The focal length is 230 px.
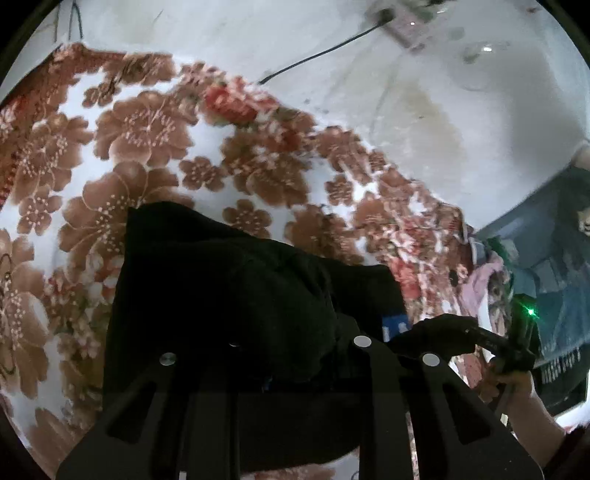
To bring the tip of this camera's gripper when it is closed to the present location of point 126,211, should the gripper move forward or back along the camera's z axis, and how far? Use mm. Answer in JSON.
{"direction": "forward", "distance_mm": 114}

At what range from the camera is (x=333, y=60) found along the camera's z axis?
1.437ft

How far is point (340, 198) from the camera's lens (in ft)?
1.756

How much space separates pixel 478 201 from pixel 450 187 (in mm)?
256

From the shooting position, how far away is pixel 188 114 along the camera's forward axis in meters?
0.359

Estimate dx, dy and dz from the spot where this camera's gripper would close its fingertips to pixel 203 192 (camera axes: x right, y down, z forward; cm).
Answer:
(-15.2, -11.7, 20.4)

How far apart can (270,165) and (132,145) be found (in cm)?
27.5

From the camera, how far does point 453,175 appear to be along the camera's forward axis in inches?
29.63

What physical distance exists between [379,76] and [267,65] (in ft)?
0.989

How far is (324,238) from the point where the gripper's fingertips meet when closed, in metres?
0.338

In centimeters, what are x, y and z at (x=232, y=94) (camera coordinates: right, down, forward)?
(-15.6, -34.8, 43.2)

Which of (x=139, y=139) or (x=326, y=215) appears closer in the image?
(x=139, y=139)

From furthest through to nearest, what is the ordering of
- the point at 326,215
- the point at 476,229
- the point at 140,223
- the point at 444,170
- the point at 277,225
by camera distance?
the point at 476,229 → the point at 444,170 → the point at 326,215 → the point at 277,225 → the point at 140,223

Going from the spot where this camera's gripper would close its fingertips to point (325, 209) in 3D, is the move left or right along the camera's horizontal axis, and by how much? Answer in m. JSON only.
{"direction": "right", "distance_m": 0.059}

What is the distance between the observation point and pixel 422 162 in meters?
0.714

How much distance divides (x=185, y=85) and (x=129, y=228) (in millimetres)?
362

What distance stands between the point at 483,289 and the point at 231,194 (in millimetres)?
1184

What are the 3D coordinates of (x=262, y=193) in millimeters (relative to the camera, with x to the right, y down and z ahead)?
(-67, -93, 411)

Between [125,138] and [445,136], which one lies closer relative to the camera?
[125,138]

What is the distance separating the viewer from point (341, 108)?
1.842 feet

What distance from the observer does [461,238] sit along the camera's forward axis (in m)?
0.906

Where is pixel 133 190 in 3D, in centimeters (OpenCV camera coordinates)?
(-24.0, -7.7, 26.0)

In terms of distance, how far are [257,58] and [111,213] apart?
1.617ft

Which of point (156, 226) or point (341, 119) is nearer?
point (156, 226)

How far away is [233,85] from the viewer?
441 millimetres

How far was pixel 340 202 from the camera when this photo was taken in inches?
21.07

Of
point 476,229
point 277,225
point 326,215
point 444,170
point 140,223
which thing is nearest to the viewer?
point 140,223
